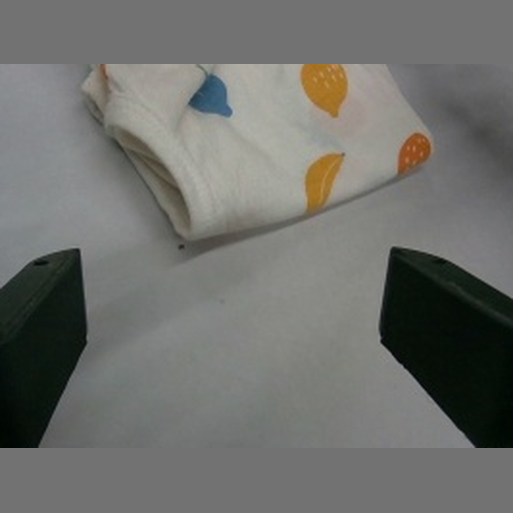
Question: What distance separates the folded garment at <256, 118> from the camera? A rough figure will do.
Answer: Around 18 centimetres.

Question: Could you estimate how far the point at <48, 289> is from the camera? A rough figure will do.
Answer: Around 7 centimetres.

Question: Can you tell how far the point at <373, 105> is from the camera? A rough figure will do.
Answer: Around 21 centimetres.

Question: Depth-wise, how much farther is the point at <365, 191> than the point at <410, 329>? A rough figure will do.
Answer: Around 11 centimetres.

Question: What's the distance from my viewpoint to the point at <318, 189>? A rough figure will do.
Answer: Around 18 centimetres.

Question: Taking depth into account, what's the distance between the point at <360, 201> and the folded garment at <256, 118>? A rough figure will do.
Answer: Around 6 centimetres.

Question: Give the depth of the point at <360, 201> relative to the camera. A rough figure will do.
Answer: Around 20 centimetres.

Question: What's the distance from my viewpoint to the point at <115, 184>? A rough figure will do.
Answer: Around 14 centimetres.

